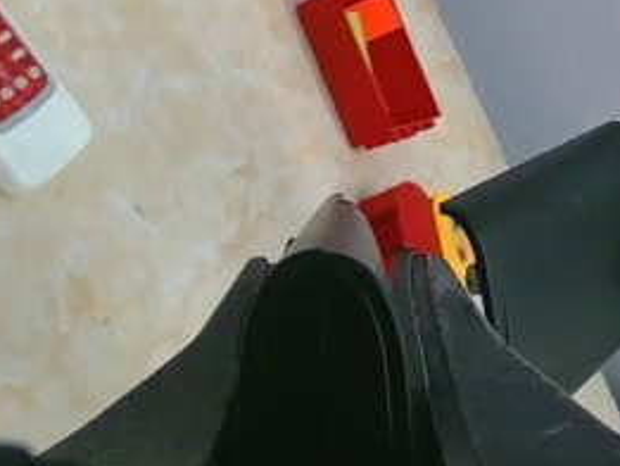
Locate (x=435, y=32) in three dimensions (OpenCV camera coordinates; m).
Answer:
(0.096, -0.153, 0.767)

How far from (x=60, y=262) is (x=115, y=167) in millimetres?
60

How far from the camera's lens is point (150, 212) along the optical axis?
0.494 metres

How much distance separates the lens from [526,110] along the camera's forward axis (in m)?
0.826

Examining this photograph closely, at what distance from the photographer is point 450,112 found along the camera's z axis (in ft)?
2.442

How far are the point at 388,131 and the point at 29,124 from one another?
0.841 ft

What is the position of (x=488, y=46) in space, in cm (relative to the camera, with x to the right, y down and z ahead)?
(14.7, -15.4, 83.0)

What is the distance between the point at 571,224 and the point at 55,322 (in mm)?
315

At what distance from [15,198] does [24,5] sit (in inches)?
3.83

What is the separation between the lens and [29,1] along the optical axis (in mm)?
476

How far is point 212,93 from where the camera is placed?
1.818 ft

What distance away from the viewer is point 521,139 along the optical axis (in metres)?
0.837

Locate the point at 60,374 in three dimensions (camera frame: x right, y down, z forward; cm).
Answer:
(-10.2, 5.7, 43.1)

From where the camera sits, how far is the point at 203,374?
4.20 inches

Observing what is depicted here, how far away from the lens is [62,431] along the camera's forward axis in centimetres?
42.3

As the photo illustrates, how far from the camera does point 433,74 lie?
74.4 centimetres
